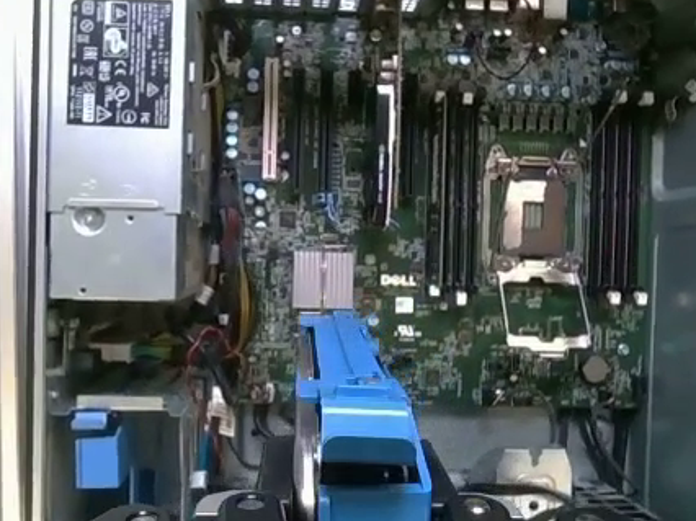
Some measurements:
Please compare the spot at (366, 482) and the spot at (582, 167) and say which is nearer to the camera.
Answer: spot at (366, 482)
Tell me how far into the scene the spot at (386, 257) sits, measured from the camera. Answer in cm. Just the number.
Answer: 48.1
distance camera the spot at (370, 12)
Answer in cm. Just the number.
Answer: 46.9
Guess how far the spot at (98, 502) is from the lens. Answer in cm. Just the number.
Answer: 33.8
the camera and the spot at (458, 57) less than 30 centimetres apart?
Answer: No.
how far away is the spot at (690, 66) from the camera in this shot
Answer in cm. Just the number.
Answer: 46.7
